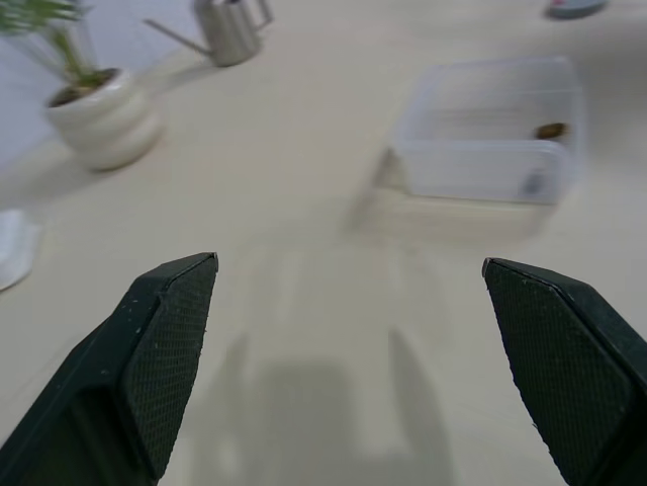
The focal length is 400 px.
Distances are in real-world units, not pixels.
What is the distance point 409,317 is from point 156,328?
0.533 feet

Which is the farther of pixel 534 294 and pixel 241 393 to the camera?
pixel 241 393

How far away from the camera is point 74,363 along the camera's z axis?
0.197 feet

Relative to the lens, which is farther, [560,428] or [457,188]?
[457,188]

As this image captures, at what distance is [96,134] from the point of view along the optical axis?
1.386ft

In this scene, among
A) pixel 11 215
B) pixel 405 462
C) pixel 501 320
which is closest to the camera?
pixel 501 320

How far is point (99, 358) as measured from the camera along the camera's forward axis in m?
0.060

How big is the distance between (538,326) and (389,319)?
13.5 centimetres

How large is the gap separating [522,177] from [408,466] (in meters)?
0.172

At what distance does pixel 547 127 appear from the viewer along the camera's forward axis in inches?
11.10

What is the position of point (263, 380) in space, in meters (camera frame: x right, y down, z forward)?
(-0.032, 0.071, 0.208)

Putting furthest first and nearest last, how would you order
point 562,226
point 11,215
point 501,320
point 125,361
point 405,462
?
point 11,215 → point 562,226 → point 405,462 → point 501,320 → point 125,361

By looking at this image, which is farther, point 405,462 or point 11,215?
point 11,215

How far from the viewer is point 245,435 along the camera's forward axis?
0.189 m

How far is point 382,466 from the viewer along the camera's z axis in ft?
0.529

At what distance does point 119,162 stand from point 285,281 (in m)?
0.312

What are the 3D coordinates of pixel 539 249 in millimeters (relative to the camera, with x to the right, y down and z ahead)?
(120, 3, 219)

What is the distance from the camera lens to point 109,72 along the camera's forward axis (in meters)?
0.435

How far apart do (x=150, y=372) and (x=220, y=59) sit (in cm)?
61.3

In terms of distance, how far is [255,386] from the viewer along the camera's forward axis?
0.676ft

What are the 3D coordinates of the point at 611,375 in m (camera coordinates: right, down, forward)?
(0.044, 0.020, 0.060)

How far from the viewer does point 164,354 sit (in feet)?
0.228

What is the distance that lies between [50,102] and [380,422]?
1.591 feet
